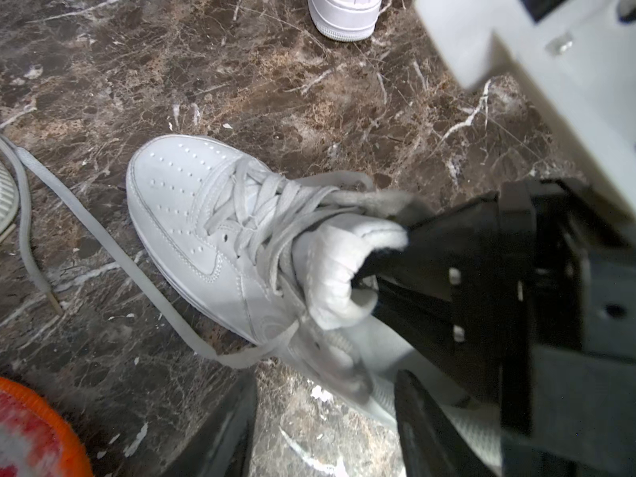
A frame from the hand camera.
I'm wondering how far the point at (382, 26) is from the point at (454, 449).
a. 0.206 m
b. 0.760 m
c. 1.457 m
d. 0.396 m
d. 0.396 m
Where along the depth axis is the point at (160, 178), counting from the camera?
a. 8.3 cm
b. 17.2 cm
b. 17.2 cm
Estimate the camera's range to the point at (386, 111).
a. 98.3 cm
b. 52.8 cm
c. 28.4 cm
c. 28.4 cm
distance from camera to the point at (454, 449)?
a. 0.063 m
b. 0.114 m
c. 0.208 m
a. 0.063 m
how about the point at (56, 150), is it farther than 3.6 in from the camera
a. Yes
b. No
a. Yes
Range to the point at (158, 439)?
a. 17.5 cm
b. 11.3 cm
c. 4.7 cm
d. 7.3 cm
a. 17.5 cm
